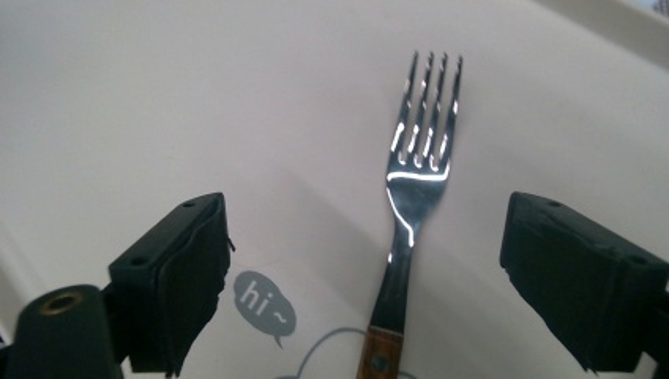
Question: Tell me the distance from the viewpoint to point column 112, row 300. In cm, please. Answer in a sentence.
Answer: The z-distance from the camera to point column 112, row 300 is 6.2 centimetres.

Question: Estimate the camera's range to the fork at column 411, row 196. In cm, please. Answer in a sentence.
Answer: The range from the camera to the fork at column 411, row 196 is 14.2 centimetres.

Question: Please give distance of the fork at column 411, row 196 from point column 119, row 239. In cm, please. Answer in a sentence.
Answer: As the crow flies, the fork at column 411, row 196 to point column 119, row 239 is 13.7 centimetres.

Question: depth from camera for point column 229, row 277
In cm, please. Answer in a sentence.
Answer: The distance from the camera to point column 229, row 277 is 14.8 centimetres.

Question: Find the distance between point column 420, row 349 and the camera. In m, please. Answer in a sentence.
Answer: The estimated depth of point column 420, row 349 from the camera is 0.128 metres.

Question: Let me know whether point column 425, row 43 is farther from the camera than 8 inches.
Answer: no

